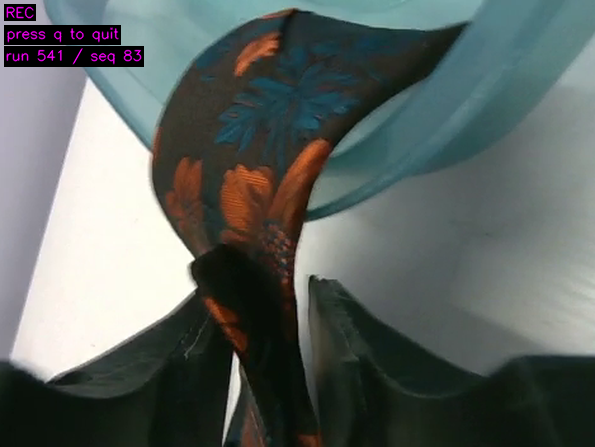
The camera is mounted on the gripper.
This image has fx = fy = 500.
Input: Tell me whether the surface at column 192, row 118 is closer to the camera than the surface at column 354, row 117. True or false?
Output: false
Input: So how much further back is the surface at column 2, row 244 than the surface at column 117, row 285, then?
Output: 161 millimeters
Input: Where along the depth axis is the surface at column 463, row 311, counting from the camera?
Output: 161 millimeters
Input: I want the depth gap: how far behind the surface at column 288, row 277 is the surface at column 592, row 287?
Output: 26 millimeters
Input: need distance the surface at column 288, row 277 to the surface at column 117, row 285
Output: 269 millimeters
